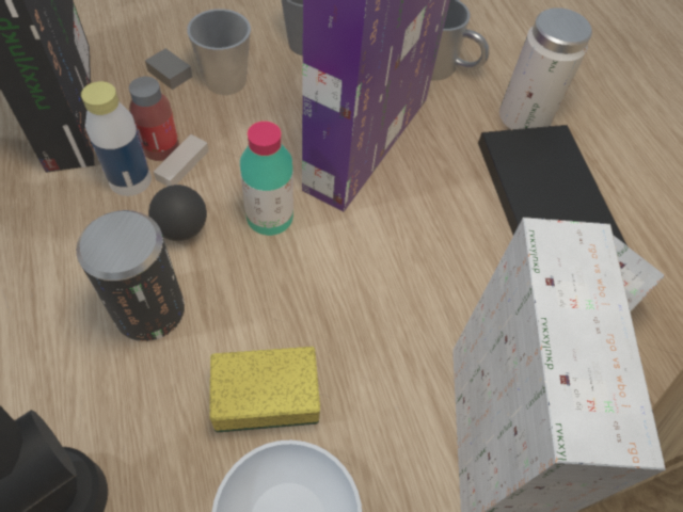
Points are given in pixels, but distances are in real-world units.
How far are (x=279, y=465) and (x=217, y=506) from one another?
0.061 meters

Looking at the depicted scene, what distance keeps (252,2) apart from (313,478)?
2.091ft

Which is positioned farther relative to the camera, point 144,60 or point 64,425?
point 144,60

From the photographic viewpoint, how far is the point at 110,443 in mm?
515

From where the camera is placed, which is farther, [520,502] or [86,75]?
[86,75]

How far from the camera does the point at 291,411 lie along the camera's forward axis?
0.501 m

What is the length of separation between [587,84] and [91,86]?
0.598 m

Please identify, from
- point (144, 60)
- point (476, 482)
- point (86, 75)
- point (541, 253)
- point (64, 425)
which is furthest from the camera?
point (144, 60)

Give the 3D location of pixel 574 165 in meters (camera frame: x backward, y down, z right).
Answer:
(-0.686, -0.101, 0.262)

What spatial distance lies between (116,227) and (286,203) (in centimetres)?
17.4

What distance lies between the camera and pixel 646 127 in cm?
75.5

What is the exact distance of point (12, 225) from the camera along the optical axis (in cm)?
62.4

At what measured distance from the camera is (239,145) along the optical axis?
2.295ft

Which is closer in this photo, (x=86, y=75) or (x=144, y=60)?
(x=86, y=75)

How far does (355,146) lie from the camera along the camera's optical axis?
1.914 ft

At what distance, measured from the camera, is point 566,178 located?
675mm

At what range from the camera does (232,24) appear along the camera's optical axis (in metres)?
0.717

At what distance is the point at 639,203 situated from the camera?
68.9cm

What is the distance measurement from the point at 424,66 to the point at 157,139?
0.300 m

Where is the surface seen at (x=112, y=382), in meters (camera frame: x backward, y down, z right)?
(-0.543, 0.113, -0.204)

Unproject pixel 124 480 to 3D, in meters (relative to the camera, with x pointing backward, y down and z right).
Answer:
(-0.500, 0.184, -0.178)

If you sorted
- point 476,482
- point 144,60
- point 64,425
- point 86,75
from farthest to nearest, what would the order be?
point 144,60
point 86,75
point 64,425
point 476,482

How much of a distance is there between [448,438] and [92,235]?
34.4cm
